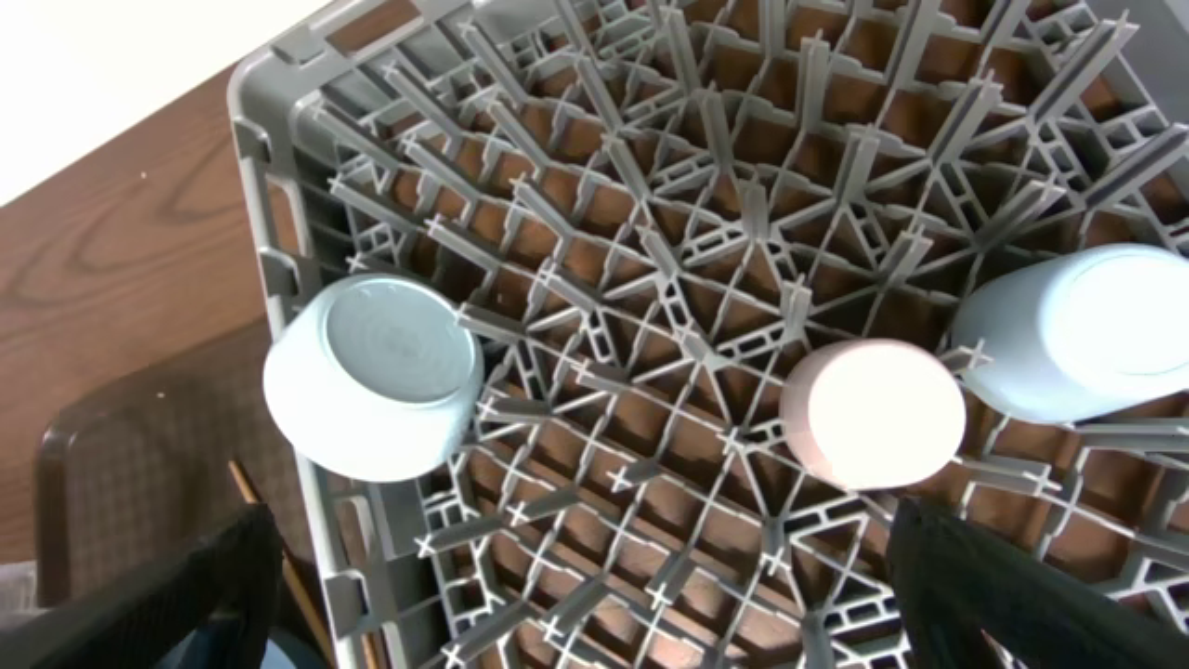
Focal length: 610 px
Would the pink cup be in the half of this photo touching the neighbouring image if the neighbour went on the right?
yes

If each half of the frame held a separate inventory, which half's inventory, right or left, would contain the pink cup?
right

